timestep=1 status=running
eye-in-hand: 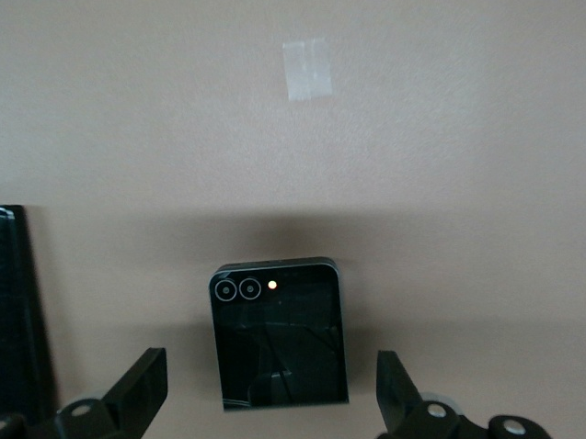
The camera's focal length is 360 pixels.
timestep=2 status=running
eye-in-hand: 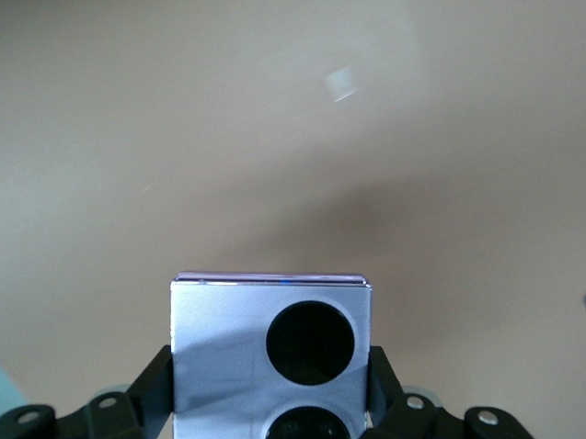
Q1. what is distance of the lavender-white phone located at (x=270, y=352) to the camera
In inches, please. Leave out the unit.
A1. 4.9

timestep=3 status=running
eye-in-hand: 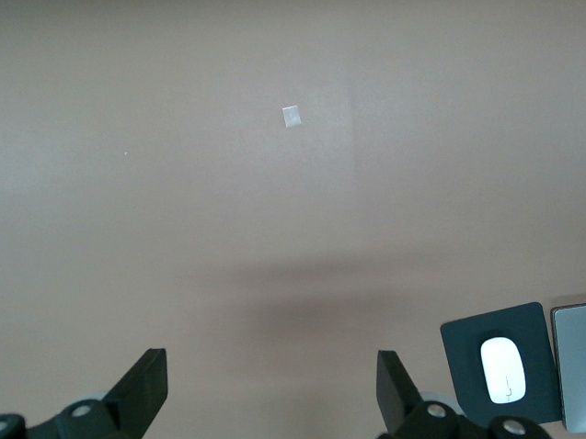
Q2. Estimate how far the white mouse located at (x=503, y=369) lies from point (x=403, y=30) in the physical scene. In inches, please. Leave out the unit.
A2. 21.6

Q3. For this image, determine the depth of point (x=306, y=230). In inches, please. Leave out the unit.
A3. 22.6

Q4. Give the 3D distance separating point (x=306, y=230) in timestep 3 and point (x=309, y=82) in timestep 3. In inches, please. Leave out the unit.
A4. 9.1

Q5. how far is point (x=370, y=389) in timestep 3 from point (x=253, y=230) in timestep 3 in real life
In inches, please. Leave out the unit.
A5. 13.0

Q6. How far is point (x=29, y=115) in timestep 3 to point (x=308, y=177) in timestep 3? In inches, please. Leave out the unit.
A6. 18.7

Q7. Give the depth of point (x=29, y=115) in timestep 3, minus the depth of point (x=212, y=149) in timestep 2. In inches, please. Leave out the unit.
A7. 5.9

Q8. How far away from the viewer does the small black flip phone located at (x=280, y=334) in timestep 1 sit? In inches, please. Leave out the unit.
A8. 7.3

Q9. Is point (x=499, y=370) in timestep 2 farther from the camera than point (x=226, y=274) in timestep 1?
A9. Yes.

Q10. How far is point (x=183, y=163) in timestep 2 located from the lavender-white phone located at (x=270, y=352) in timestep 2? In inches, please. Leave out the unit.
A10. 14.7

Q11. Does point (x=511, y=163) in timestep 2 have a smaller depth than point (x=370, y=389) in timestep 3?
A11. Yes.

